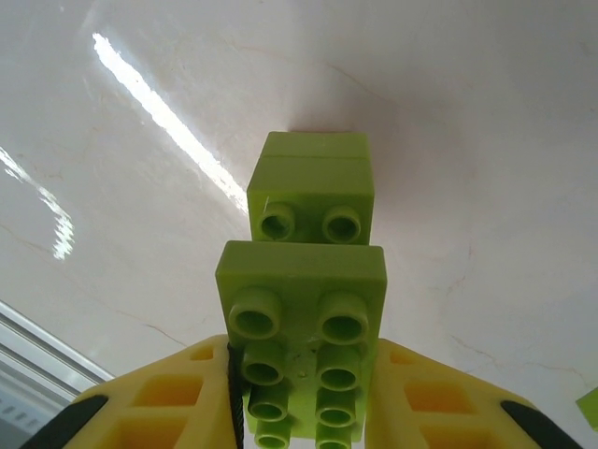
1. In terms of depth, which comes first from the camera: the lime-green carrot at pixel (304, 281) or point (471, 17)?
lime-green carrot at pixel (304, 281)
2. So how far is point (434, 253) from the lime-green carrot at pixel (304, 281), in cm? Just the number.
14.0
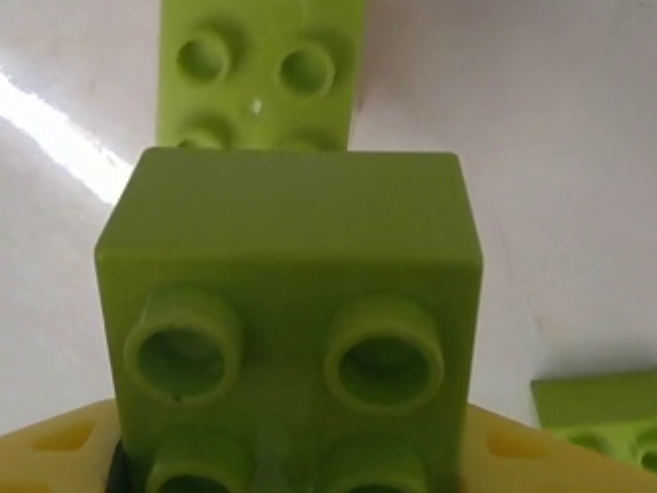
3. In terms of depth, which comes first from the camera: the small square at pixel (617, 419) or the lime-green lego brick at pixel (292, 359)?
lime-green lego brick
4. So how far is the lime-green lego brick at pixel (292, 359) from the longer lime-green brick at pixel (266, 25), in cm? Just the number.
6.5
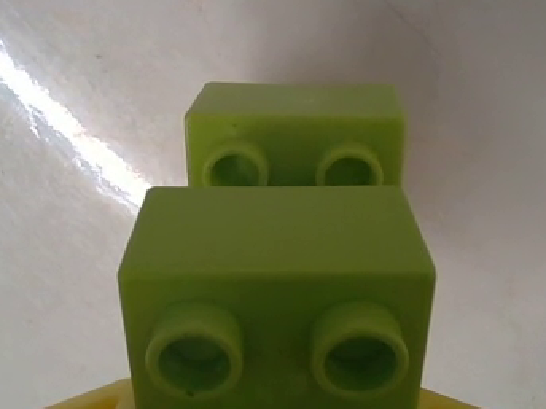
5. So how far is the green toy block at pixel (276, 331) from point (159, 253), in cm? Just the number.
1.5
